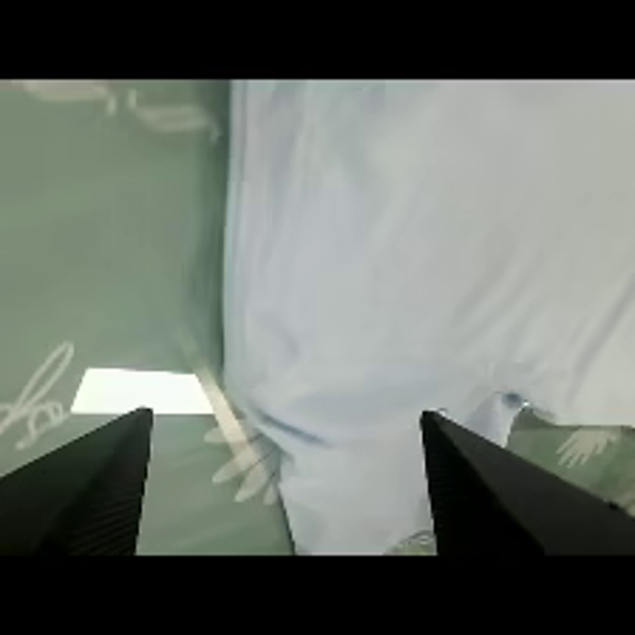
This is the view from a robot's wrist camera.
(1) Let me know the depth of point (525, 145). (Unit: cm)
Solution: About 33.1 centimeters.
(2) Which is nearer in depth, point (534, 403) or point (236, 489)?
Solution: Point (236, 489).
(3) What is the distance between the camera and point (137, 222)? (Unit: cm)
Solution: About 23.3 centimeters.
